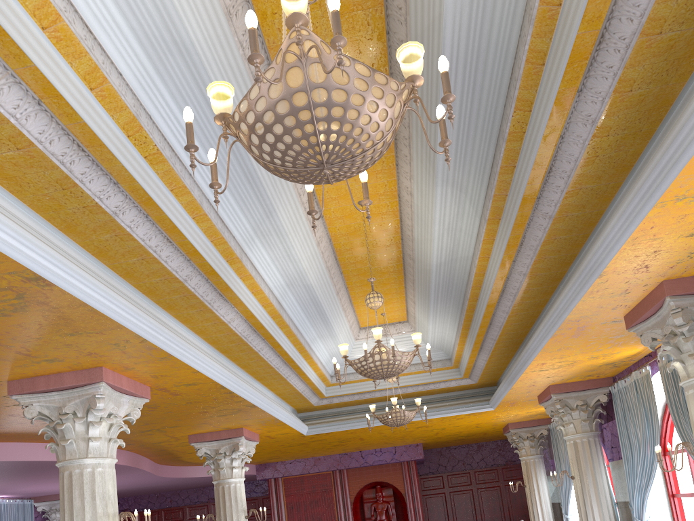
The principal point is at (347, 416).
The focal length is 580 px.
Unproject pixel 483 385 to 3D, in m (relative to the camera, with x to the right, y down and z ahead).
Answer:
(2.88, -0.65, 12.26)

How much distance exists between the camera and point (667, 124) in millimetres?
3874

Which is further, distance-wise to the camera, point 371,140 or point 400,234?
point 400,234

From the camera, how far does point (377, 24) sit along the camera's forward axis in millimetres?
4207

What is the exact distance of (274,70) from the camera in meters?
2.07

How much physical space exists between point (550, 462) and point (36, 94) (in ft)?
47.3

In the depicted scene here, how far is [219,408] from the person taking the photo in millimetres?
8639

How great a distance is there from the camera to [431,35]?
12.7ft

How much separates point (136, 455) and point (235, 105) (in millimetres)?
9216

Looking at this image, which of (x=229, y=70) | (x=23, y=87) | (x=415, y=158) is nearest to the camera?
(x=23, y=87)

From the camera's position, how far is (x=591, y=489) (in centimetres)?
990

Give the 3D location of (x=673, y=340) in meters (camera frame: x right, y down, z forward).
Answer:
(3.15, -0.73, 5.60)

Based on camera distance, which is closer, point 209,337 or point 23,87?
point 23,87

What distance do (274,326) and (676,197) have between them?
16.6ft

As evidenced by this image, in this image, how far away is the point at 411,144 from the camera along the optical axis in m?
5.30

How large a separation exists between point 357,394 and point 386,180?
20.2 ft

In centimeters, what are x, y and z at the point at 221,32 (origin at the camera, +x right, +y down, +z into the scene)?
(-82, -250, 378)

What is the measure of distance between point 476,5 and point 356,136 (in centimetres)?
209

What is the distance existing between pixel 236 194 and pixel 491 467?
49.4 ft

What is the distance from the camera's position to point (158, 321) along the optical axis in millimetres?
5345

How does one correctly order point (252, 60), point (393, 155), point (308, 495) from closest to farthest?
point (252, 60) → point (393, 155) → point (308, 495)

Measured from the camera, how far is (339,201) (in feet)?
21.4
